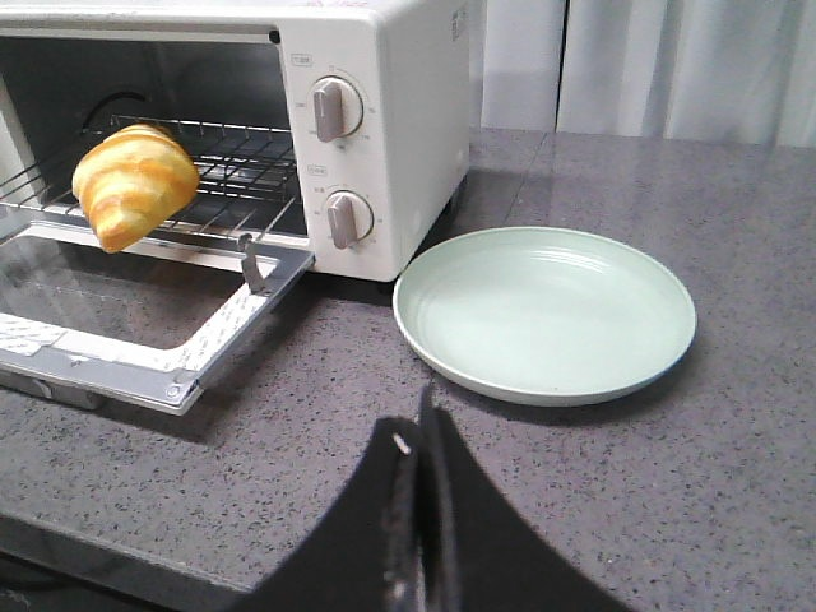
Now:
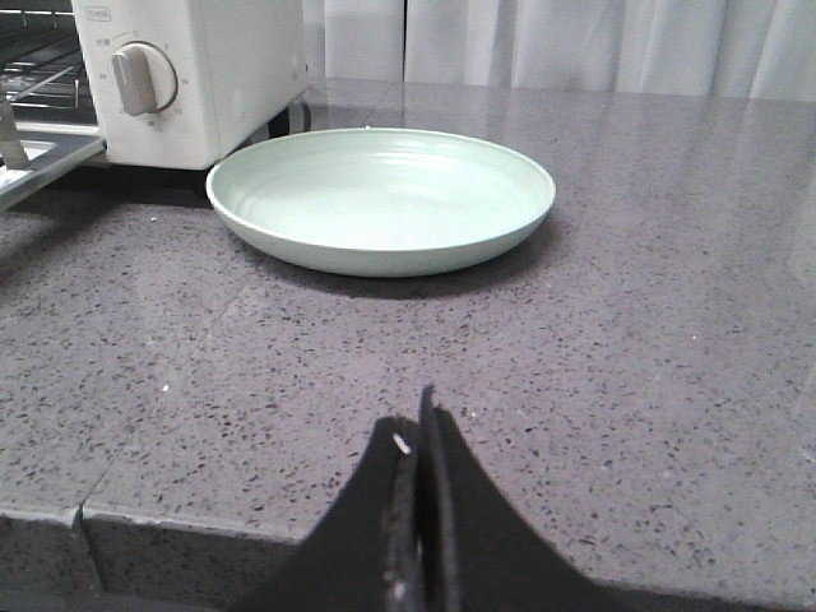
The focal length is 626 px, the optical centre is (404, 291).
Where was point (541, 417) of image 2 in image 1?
[664, 570]
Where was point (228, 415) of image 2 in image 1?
hidden
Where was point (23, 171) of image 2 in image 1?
[262, 296]
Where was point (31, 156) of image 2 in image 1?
[264, 274]
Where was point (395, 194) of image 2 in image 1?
[546, 297]
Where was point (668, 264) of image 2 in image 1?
[801, 401]
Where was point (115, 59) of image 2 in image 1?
[330, 210]
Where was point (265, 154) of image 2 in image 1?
[436, 259]
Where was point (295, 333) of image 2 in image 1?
hidden
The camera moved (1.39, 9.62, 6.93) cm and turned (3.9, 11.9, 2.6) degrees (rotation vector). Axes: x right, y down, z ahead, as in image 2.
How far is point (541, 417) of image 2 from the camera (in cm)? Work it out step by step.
In image 1: (664, 570)
Lens distortion: small
Without the rotation = (664, 570) rotated by (-3.9, -11.9, -2.6) degrees = (540, 594)
Disparity in y = 594 − 417 = 177 px
Pixels from centre = 594 − 291 = 303 px
Depth = (focal length × move down − pixels from centre × move ahead) ÷ disparity = (626 × 9.62 − 303 × 6.93) ÷ 177 = (6022.12 − 2099.79) ÷ 177 = 3922.33 ÷ 177 = 22.2 cm
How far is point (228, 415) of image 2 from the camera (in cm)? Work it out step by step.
In image 1: hidden, so can't triangulate
Depth by eye ≈ 22.4 cm
